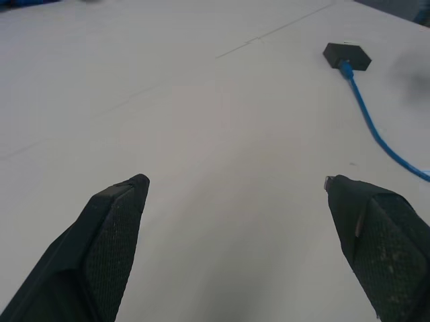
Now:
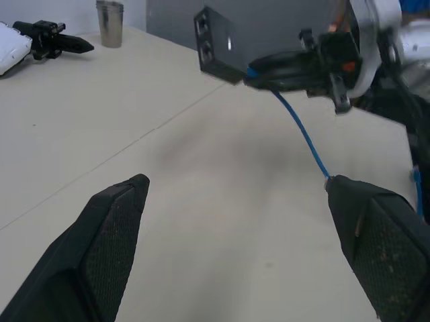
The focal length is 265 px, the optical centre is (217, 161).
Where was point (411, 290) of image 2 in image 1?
on the gripper
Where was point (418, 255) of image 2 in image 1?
on the gripper
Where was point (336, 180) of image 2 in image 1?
on the gripper
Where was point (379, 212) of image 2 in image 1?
on the gripper
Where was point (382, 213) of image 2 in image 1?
on the gripper
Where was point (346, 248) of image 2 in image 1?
on the gripper
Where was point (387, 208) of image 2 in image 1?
on the gripper
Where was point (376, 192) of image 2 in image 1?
on the gripper
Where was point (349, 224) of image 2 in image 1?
on the gripper
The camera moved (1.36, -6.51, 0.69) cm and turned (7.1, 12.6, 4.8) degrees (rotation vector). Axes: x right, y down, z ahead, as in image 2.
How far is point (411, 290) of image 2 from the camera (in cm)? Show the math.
Same point in image 1: it moves with the camera, so can't triangulate
Depth by eye ≈ 6.2 cm
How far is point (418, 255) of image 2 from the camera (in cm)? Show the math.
Same point in image 1: it moves with the camera, so can't triangulate
Depth by eye ≈ 6.0 cm
